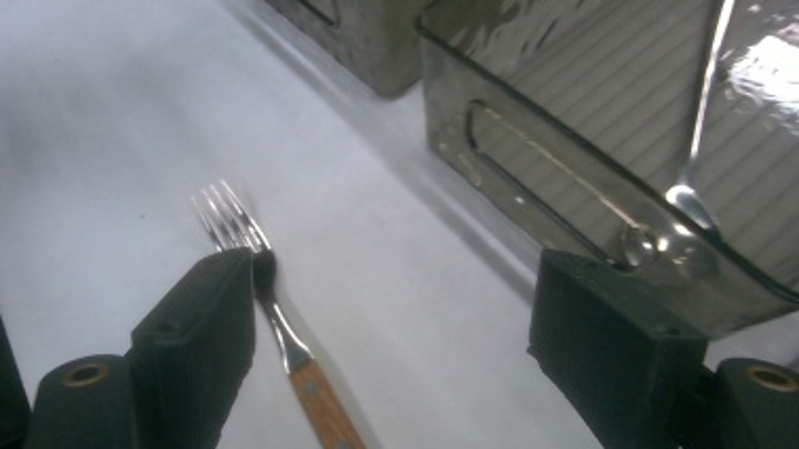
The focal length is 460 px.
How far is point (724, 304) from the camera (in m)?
0.131
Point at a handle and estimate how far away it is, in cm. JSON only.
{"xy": [334, 426], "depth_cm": 19.0}
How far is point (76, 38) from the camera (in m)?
0.327
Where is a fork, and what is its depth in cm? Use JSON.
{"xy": [232, 228], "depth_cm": 24.0}
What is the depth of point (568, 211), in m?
0.209
